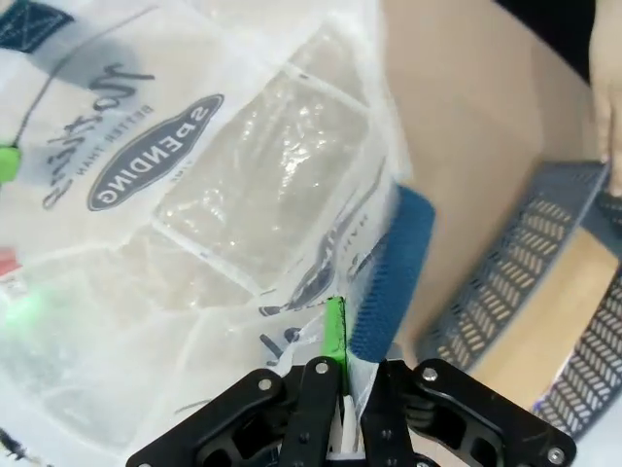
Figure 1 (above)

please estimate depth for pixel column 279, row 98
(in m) Roughly 0.315 m
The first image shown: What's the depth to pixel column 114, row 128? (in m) Roughly 0.267 m
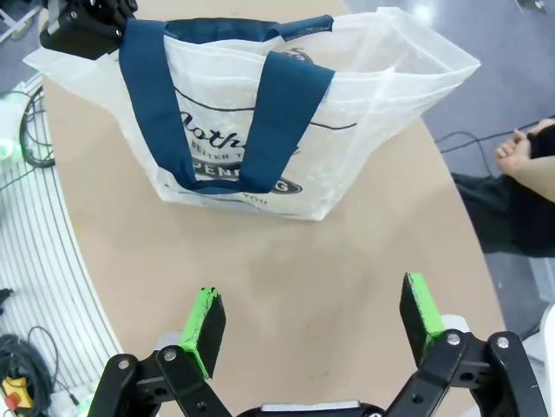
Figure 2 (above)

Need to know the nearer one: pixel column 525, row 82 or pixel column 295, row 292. Pixel column 295, row 292
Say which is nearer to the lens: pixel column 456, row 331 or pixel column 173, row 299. Pixel column 456, row 331
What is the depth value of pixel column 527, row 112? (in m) Roughly 1.304 m
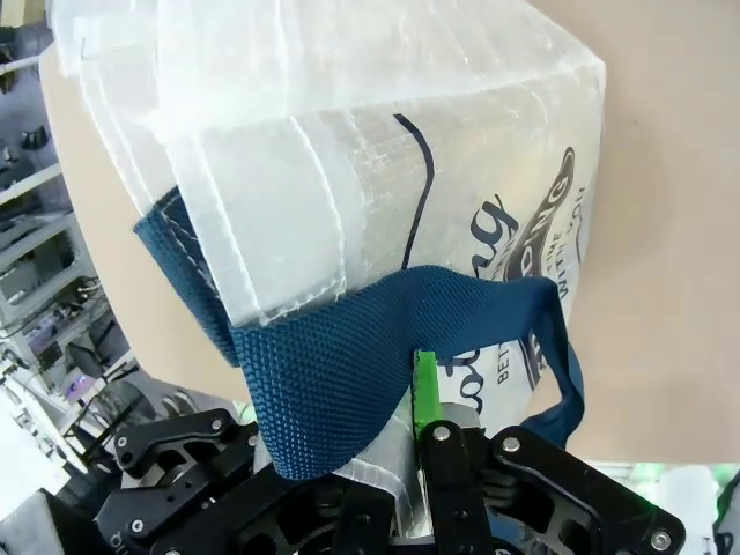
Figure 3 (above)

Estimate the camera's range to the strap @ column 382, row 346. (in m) Roughly 0.099 m
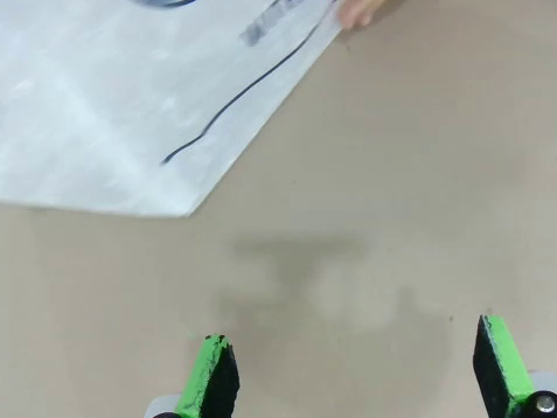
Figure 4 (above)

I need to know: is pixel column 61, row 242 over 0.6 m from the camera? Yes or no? No
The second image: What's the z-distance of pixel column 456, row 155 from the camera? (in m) Roughly 1.273 m
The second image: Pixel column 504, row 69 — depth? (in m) Roughly 1.321 m
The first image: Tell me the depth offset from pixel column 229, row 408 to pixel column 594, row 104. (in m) Roughly 0.223 m
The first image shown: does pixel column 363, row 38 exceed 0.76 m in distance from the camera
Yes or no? No
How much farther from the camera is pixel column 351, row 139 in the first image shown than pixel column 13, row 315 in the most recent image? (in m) 0.081 m
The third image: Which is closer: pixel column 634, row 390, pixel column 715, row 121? Pixel column 715, row 121
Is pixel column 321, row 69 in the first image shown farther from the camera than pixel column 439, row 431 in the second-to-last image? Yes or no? Yes
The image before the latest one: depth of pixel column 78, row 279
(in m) Roughly 1.846 m
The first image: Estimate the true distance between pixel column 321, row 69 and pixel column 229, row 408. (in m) Roughly 0.312 m
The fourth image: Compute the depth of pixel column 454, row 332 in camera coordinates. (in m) Roughly 0.244 m
